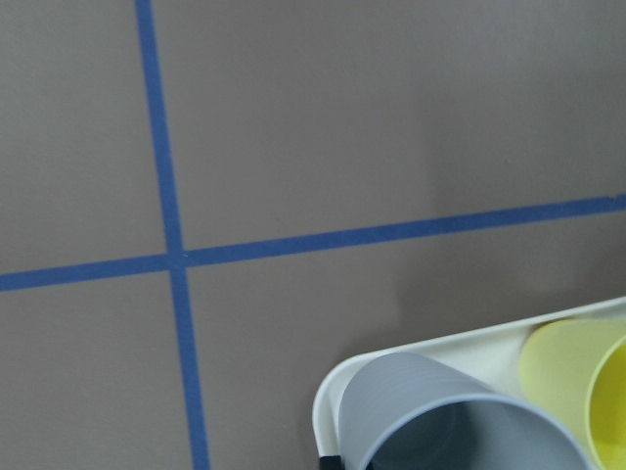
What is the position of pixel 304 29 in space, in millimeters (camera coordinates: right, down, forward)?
(-5, -128, 279)

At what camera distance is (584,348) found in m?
0.212

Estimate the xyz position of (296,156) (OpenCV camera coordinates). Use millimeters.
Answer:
(-10, -49, 276)

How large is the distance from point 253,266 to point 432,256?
108mm

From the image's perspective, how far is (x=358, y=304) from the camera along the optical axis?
27.2 cm

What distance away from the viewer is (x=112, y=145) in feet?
0.897

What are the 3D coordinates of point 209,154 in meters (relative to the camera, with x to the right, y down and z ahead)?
(-0.063, -0.050, 0.274)

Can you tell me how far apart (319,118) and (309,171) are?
1.30 inches

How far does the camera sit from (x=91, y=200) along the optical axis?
0.271 metres

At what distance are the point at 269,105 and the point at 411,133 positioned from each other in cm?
8.8

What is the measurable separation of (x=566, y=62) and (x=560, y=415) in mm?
209

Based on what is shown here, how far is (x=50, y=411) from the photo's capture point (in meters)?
0.264

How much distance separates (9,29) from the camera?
27.5 cm

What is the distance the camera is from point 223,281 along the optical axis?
0.888 ft

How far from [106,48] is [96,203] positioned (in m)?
0.095

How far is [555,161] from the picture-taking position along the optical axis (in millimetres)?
279

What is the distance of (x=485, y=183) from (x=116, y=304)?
0.233 meters

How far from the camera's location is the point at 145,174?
10.74 inches
